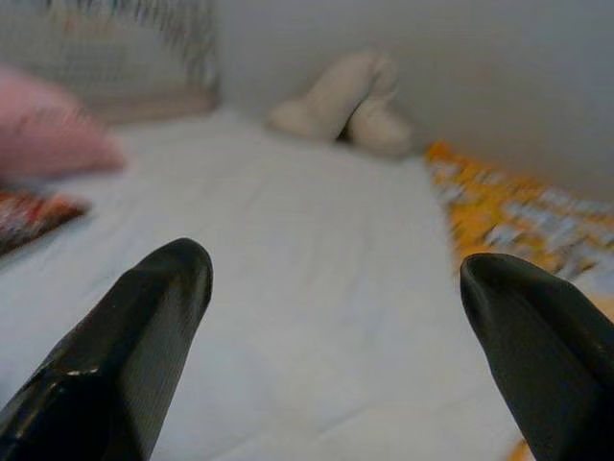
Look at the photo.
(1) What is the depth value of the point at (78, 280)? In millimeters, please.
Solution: Close to 403 millimeters.
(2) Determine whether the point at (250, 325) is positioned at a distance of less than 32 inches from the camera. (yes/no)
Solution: yes
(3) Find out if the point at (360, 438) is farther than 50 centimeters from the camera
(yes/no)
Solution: no
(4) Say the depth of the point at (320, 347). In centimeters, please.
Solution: 38.7 centimeters.
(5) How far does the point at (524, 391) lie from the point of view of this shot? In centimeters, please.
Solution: I'd estimate 7.6 centimeters.
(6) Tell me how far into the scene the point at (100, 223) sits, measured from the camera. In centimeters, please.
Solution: The depth is 51.2 centimeters.
